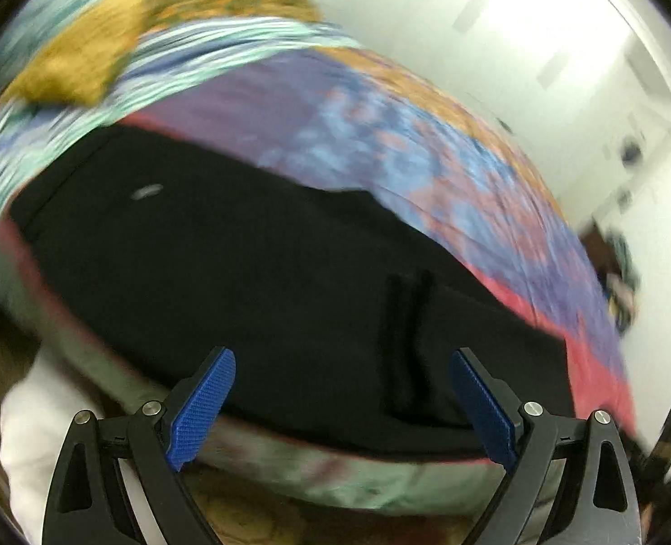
1. Out of the surface at (238, 330) and the surface at (164, 129), which is closer in? Answer in a sentence.
The surface at (238, 330) is closer to the camera.
2. the depth at the surface at (571, 296)? Tell me briefly.
Estimated at 44.4 centimeters.
3. Which of these two is further from the camera: the surface at (397, 442), the surface at (228, 119)? Answer in a sentence.
That would be the surface at (228, 119).
4. Find the distance between the surface at (237, 456) and the camera. Answer in a sentence.
That's 12.9 centimeters.
5. Tell me if the surface at (524, 354) is nearer to the camera than 20 centimeters.
nope
